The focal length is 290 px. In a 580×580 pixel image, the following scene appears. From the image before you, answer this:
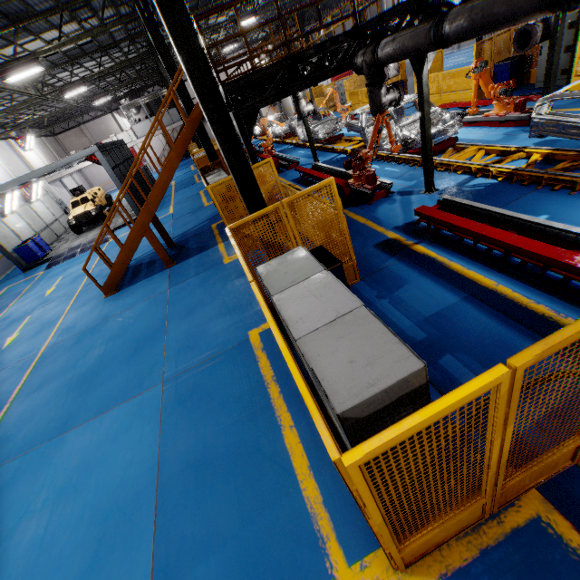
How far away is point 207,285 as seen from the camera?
8.30m

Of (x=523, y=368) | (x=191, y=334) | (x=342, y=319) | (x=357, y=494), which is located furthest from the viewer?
(x=191, y=334)

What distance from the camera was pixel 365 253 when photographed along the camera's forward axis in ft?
22.5

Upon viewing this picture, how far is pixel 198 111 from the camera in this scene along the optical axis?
8641mm

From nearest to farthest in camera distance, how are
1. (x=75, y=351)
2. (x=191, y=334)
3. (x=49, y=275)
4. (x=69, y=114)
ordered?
1. (x=191, y=334)
2. (x=75, y=351)
3. (x=49, y=275)
4. (x=69, y=114)

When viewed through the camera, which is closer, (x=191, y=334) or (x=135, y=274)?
(x=191, y=334)

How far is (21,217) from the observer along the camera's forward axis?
19844 mm

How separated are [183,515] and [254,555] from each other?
1114 mm

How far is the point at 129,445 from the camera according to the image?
15.8 ft

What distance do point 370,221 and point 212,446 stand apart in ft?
21.5

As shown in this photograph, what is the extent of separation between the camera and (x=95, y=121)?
37.2 meters

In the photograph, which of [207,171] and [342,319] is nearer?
[342,319]

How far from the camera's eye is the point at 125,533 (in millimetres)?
3719

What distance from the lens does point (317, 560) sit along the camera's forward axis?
2887mm

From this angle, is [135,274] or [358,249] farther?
[135,274]

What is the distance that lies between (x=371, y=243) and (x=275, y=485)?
5.48 metres

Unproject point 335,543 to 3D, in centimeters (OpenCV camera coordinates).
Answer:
(46, 257, 294)

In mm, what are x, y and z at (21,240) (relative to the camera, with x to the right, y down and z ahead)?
(-17359, -3191, 18734)

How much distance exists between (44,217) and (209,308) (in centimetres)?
2347

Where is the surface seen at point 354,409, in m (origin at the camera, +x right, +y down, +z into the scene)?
(0.37, 0.69, 1.68)

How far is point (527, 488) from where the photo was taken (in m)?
2.74

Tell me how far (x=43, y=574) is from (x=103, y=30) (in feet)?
59.4

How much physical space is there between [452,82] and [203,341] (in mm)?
16977
